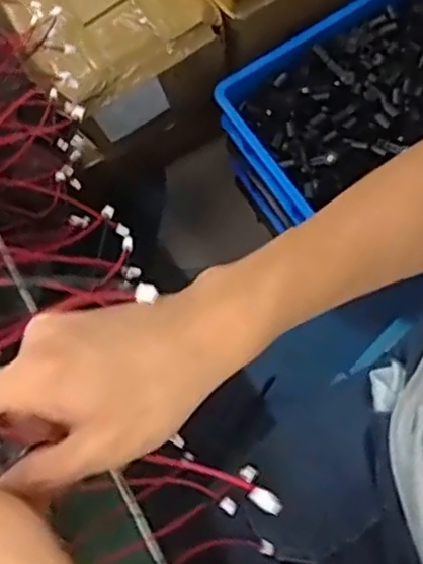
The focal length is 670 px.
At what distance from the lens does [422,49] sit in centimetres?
93.6

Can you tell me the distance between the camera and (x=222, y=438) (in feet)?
1.877

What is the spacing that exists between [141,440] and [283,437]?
0.281 meters

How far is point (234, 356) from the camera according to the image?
12.57 inches

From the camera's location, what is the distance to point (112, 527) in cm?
52.6

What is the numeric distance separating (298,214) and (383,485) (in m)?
0.424

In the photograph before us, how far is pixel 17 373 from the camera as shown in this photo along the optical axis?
30.0cm

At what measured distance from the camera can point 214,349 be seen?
31.7 cm

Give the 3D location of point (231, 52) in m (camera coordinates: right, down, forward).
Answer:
(0.029, -0.340, 0.956)

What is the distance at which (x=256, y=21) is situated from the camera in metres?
0.930

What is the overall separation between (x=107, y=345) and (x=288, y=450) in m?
0.310

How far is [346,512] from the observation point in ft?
1.851

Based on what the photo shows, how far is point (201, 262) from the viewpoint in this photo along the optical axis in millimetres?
1311

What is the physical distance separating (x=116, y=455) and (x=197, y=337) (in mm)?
59

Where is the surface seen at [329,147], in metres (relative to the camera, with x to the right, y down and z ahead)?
(0.164, -0.187, 0.905)

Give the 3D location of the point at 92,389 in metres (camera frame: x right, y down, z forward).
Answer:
(-0.048, 0.042, 0.299)
